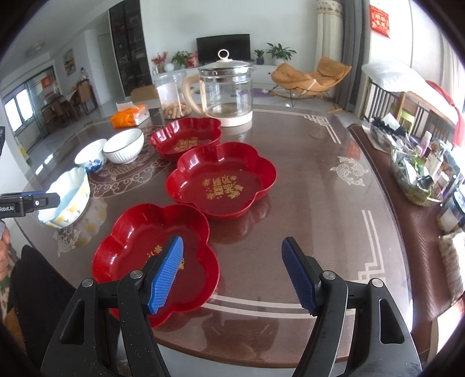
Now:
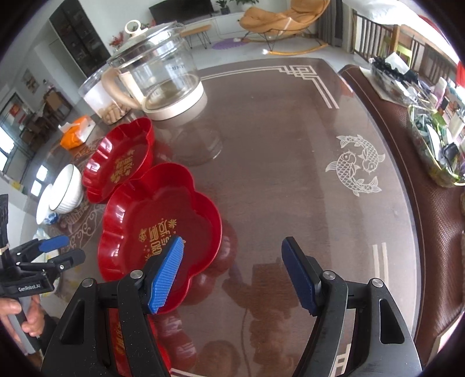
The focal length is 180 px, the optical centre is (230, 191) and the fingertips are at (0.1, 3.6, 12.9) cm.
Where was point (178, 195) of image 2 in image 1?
[239, 164]
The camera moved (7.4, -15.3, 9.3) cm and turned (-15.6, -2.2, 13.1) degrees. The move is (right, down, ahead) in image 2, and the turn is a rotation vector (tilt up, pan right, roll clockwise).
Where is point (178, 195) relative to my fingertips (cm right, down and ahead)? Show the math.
In image 1: (239, 164)
Lens distortion: small
Corrected for the turn = (239, 164) rotated by (15.6, 2.2, -13.1) degrees = (234, 108)
Disparity in y = 108 - 195 = -87 px
Pixels from centre = 108 - 191 = -83 px
Depth = (focal length * move down - pixels from centre * move ahead) / disparity = (180 * (-15.3) - (-83) * 9.3) / (-87) = (-2754 - (-771.9)) / (-87) = -1982.1 / (-87) = 22.8 cm
Right of the camera ≈ -6.8 cm
Down from the camera ≈ 0.5 cm
Offset = (right, down, depth) - fingertips = (-6.8, 0.5, 22.8) - (0.1, 3.6, 12.9) = (-6.9, -3.1, 9.9) cm
Would the fingertips close on that exact spot? no
